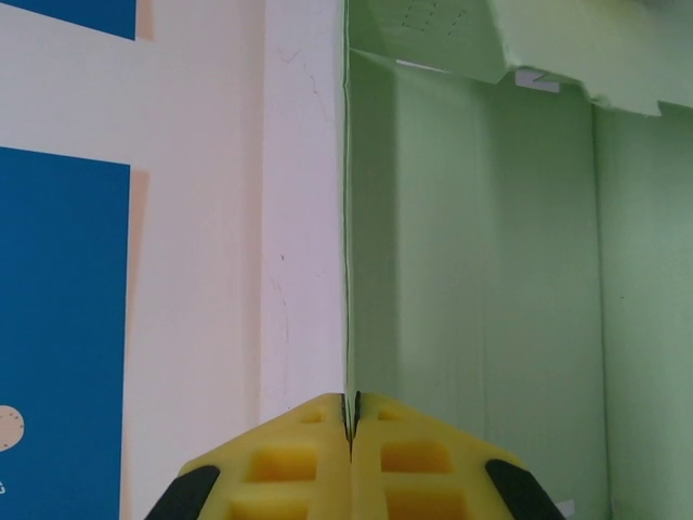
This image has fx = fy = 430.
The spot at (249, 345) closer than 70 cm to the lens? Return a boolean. True
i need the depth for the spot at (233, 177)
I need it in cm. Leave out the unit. 45.4
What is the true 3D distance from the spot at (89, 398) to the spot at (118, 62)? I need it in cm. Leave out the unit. 31.3
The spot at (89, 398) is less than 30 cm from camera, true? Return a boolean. False
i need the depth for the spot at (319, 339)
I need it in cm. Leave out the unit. 33.7
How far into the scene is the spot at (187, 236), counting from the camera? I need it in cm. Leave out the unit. 42.5
